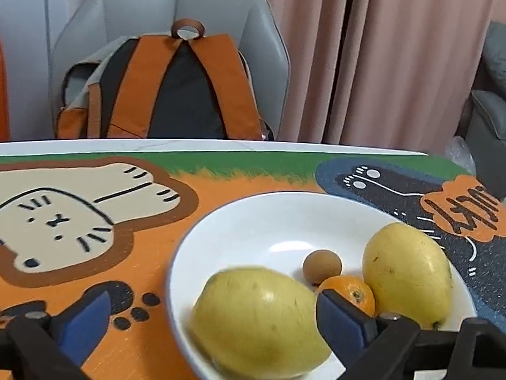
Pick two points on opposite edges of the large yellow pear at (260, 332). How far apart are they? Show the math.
Real size ≈ 5.5 cm
Endpoints: (245, 376), (282, 273)
Size in the image = √((282 − 245)² + (376 − 273)²) = 109 px
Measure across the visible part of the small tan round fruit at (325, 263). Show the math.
Real size ≈ 2.8 cm
Endpoints: (303, 274), (339, 257)
Size in the image = √((339 − 303)² + (274 − 257)²) = 40 px
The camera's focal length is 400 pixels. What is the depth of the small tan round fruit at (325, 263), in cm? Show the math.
Depth = focal length × real size / size in the image = 400 × 2.8 / 40 = 28.0 cm
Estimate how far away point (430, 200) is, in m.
0.406
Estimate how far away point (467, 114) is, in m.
1.786
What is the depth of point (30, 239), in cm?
30.3
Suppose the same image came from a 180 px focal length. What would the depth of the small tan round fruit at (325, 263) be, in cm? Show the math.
Depth = focal length × real size / size in the image = 180 × 2.8 / 40 = 12.6 cm
